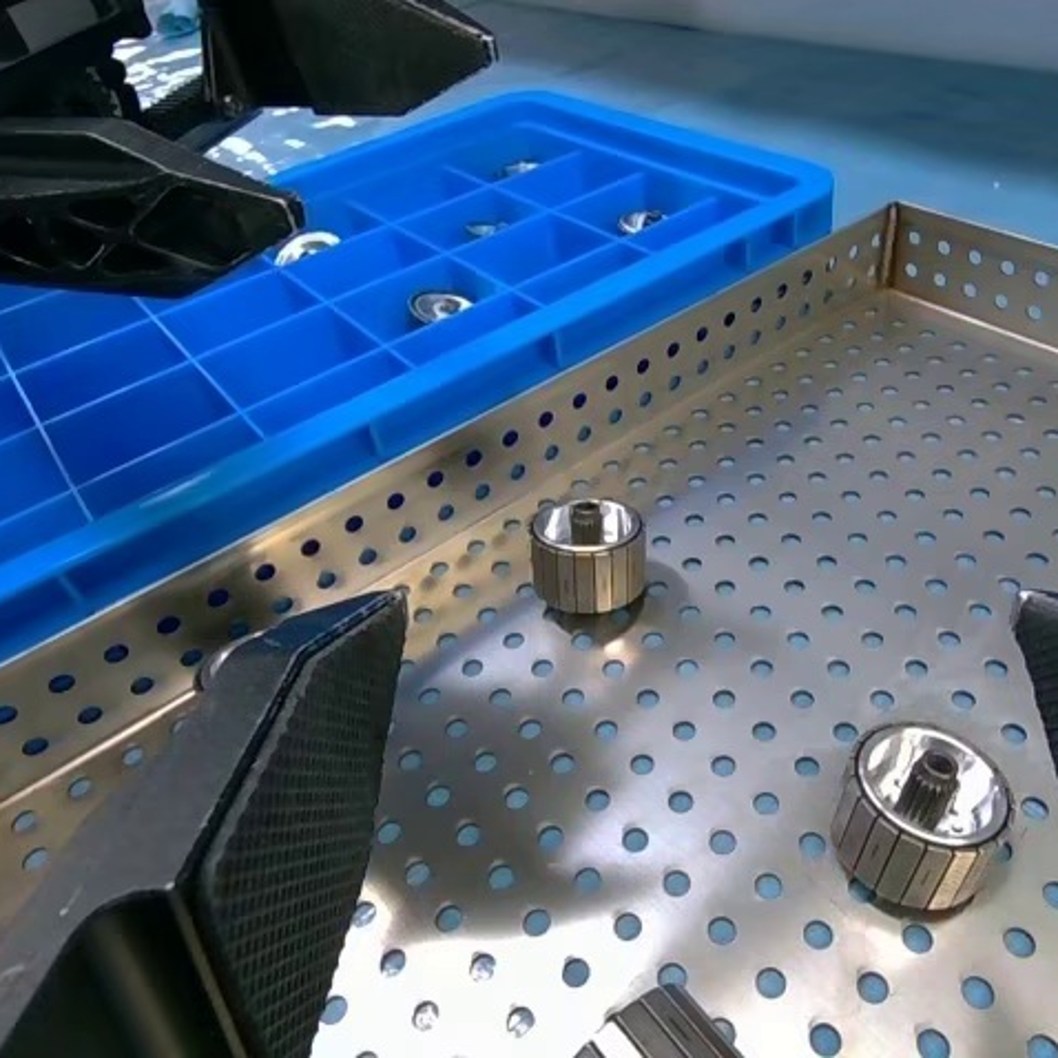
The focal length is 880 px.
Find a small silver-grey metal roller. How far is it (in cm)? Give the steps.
Position in the image: (589, 538)
Edge pixels: (588, 499), (588, 614)
Apparent size = 614 - 499 = 115 px
Real size ≈ 3.4 cm
Depth = focal length * real size / apparent size = 880 * 3.4 / 115 = 26.0 cm
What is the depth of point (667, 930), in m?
0.195
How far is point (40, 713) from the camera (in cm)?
23.4
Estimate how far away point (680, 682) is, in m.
0.245
